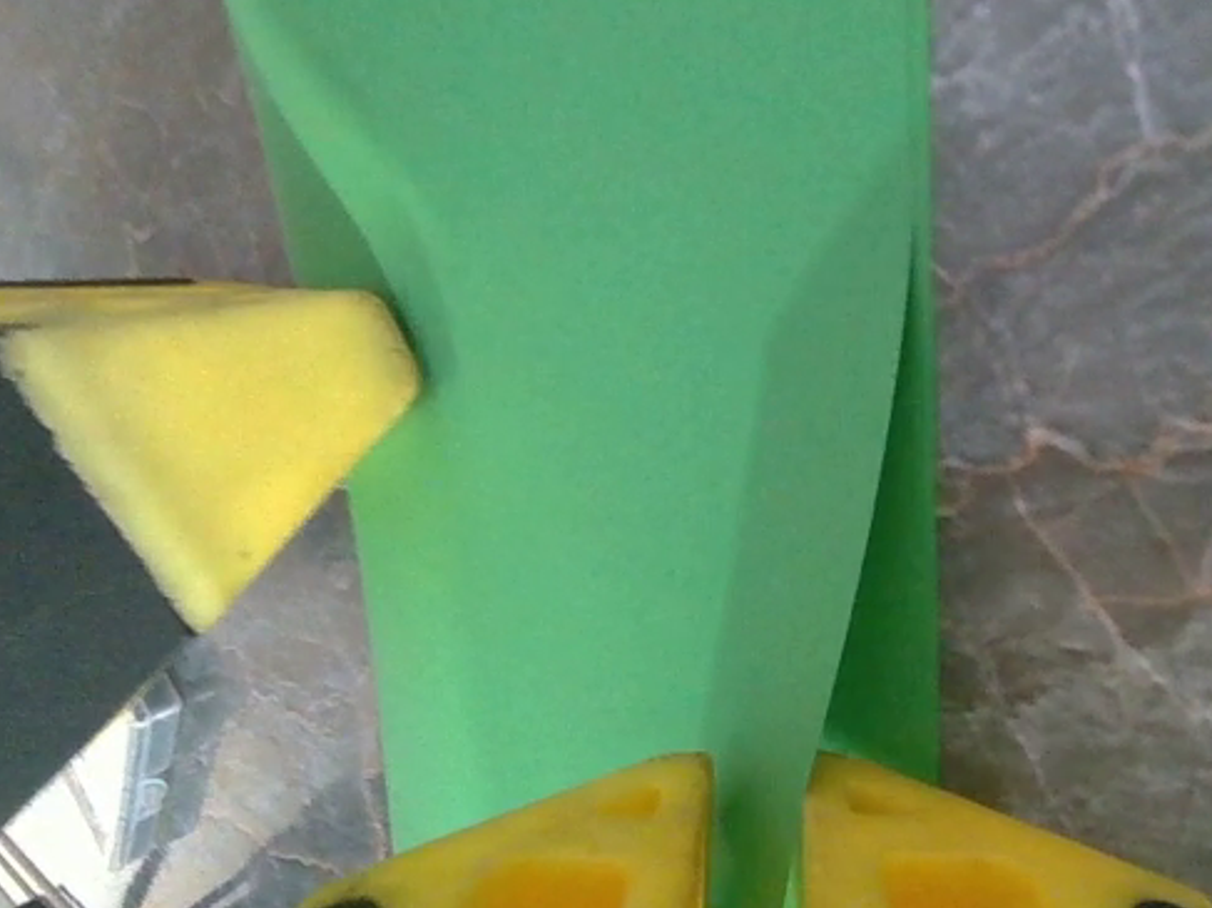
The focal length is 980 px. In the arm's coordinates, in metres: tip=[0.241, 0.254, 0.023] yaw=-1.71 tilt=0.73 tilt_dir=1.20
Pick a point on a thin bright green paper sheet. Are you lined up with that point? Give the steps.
Thin bright green paper sheet: at (588, 98)
Going straight down, the gripper lands at: (782, 778)
Offset right in the picture: about -0.026 m
Offset up in the picture: about 0.064 m
Picture right, in the arm's axes = (cos(yaw), sin(yaw)) = (cos(-1.71), sin(-1.71)) = (-0.139, -0.990)
Picture up, in the arm's axes = (-sin(yaw), cos(yaw)) = (0.990, -0.139)
Move = offset right * picture right + offset up * picture up = -0.026 * (-0.139, -0.990) + 0.064 * (0.990, -0.139) = (0.067, 0.017) m
Goal = tip + move = (0.241, 0.254) + (0.067, 0.017) = (0.308, 0.271) m
Length of the move = sqrt(0.067^2 + 0.017^2) = 0.069 m
Lined up (within 0.02 m)? 0.069 >= 0.02, so no
